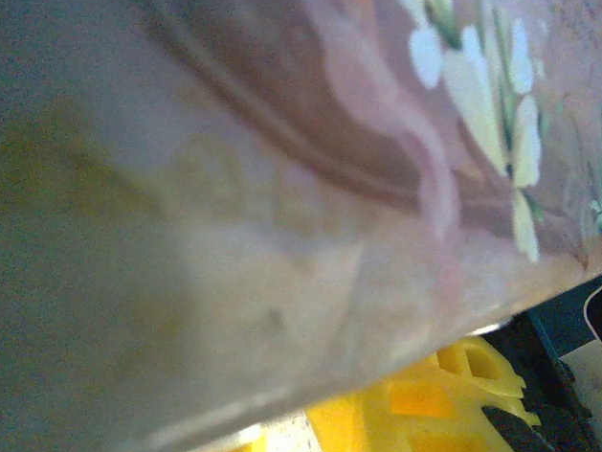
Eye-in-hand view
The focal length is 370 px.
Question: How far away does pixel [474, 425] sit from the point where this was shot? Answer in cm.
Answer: About 5.6 cm

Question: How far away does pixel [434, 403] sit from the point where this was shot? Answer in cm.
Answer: About 6.3 cm

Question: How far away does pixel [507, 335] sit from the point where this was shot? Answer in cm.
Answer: About 13.6 cm

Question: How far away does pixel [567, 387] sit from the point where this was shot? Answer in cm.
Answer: About 12.4 cm

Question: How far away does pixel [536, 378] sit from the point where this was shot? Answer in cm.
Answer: About 12.8 cm

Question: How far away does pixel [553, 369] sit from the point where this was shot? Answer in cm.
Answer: About 12.5 cm

